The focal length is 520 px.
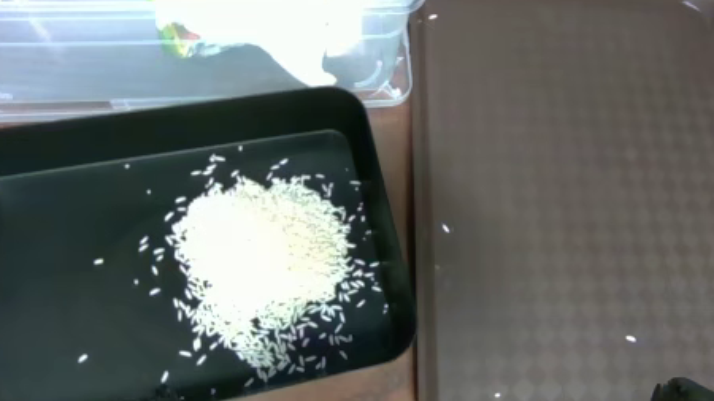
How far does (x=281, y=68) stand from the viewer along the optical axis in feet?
1.202

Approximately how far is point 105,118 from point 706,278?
425 mm

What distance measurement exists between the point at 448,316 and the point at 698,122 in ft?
0.892

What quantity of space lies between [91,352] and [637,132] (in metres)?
0.416

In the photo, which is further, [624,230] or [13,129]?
[624,230]

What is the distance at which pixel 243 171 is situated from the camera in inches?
14.53

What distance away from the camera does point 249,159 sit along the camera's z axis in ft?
1.224

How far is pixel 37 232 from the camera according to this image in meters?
0.348

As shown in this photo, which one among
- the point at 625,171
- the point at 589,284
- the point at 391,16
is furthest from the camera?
the point at 625,171

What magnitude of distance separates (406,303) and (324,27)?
7.01 inches

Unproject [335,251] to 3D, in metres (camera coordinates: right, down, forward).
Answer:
(-0.013, 0.034, 0.347)

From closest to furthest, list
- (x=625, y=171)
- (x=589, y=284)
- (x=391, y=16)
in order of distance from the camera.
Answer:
(x=391, y=16) → (x=589, y=284) → (x=625, y=171)

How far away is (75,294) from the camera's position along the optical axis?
333 millimetres

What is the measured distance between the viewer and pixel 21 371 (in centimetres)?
31.4

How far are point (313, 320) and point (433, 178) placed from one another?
0.132 metres

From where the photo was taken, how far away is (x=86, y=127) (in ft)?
1.129

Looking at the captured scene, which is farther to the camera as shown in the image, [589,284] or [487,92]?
[487,92]

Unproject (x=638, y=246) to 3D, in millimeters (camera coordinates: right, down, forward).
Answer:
(206, 34, 356)

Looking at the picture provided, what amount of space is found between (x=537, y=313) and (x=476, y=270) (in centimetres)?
5.0

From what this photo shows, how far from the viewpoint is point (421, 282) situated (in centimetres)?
33.8

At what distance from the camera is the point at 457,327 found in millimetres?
329

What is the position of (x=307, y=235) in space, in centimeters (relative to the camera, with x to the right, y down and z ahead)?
(-3.2, 2.4, 35.0)
